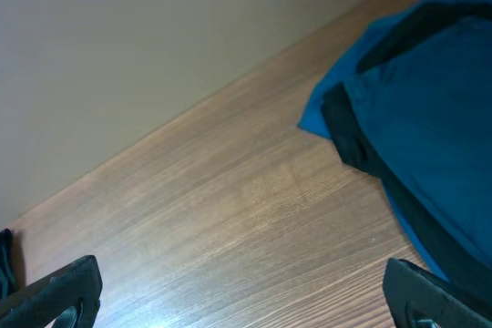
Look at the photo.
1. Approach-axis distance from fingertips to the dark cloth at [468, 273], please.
19.1 centimetres
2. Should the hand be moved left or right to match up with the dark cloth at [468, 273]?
Right
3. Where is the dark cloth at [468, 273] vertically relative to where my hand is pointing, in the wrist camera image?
Down 19.2 centimetres
